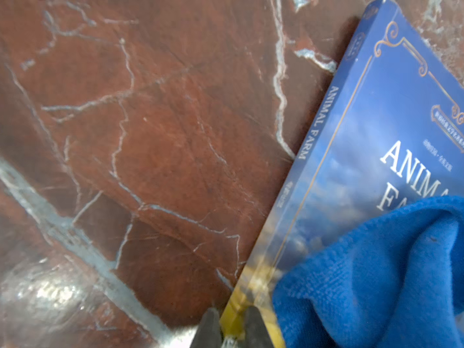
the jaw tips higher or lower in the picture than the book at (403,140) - Lower.
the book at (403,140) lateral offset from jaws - Right: 4 inches.
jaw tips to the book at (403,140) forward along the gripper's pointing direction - 2 inches.
